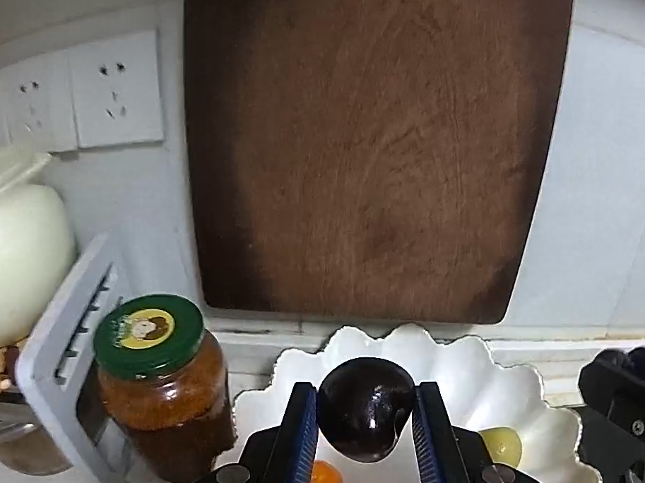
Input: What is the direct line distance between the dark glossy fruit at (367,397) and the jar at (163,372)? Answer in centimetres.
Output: That's roughly 19.1 centimetres.
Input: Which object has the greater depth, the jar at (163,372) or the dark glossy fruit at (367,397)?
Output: I'd go with the jar.
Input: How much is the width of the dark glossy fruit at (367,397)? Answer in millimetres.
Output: Probably around 25 millimetres.
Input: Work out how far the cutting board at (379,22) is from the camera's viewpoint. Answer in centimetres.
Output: Close to 24.4 centimetres.
